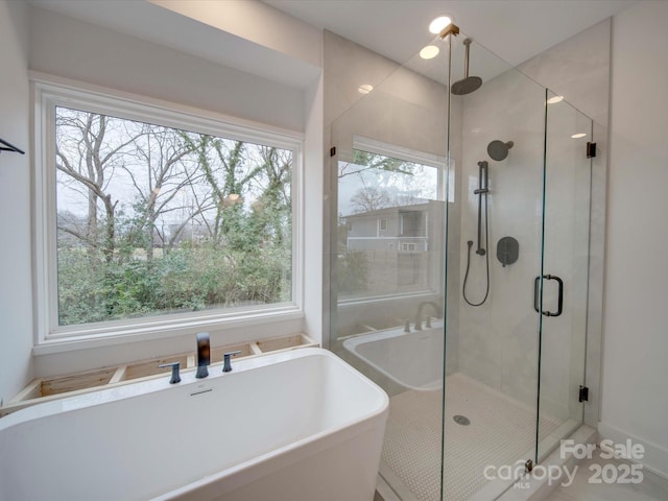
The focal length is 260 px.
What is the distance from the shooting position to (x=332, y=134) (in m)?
1.99

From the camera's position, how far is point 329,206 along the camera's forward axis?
2008 millimetres

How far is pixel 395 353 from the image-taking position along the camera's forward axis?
6.58 ft

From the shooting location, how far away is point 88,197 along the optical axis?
1.62 metres

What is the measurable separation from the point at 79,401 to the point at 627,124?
3.53 m

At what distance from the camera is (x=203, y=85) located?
5.99ft

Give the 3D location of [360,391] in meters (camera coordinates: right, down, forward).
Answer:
(0.15, 0.81, 1.49)

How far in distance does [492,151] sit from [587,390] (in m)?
1.93

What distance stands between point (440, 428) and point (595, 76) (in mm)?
2671

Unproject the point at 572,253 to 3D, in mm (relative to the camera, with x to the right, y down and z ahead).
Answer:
(1772, 19, 1936)

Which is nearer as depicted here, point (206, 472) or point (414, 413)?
point (206, 472)

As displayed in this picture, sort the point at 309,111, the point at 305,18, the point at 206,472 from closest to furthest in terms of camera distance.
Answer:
the point at 206,472 < the point at 305,18 < the point at 309,111

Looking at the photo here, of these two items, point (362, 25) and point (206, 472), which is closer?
point (206, 472)

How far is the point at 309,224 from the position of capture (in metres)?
2.14

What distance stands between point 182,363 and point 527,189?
2.83 metres

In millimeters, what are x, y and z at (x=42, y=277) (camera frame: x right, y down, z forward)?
(-1645, 150, 1469)

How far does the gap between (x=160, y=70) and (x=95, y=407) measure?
78.1 inches

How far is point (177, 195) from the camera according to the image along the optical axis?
187 centimetres

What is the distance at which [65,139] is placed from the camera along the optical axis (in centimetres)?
157

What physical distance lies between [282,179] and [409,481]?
224 centimetres

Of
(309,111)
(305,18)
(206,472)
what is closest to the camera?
(206,472)

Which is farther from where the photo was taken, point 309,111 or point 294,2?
point 309,111

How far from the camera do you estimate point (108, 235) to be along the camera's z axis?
1664mm
